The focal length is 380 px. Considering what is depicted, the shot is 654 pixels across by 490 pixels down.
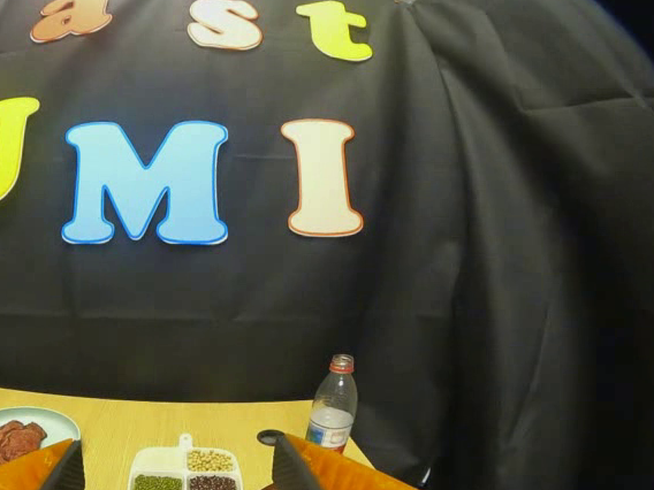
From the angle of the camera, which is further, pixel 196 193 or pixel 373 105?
pixel 373 105

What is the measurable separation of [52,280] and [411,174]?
822 mm

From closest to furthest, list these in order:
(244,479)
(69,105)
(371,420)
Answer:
(244,479), (69,105), (371,420)

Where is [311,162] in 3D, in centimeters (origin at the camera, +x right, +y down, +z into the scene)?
(-2.3, -19.6, 77.4)

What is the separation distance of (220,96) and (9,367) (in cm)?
83.2

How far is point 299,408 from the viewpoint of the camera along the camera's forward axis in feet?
2.197

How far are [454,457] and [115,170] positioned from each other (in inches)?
39.82

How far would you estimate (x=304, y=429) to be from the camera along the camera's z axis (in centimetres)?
58.4

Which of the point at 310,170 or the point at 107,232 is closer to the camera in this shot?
the point at 107,232

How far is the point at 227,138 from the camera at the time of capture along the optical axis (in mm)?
716

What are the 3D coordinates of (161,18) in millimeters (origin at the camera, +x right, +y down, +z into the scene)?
(-314, -650, 684)

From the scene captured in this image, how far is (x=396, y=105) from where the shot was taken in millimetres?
852

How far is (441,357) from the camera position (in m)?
0.770

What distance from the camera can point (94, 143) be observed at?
0.619 m

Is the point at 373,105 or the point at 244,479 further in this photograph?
the point at 373,105

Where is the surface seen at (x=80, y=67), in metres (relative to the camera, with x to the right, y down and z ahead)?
(-0.492, -0.493, 0.612)

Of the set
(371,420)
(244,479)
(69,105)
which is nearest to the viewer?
(244,479)

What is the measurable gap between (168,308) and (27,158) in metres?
0.487

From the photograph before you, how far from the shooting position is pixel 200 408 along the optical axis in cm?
60.5

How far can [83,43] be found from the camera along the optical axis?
2.021 ft

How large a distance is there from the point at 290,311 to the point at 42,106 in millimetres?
751

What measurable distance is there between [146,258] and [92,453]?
428 mm

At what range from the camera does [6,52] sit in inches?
21.22
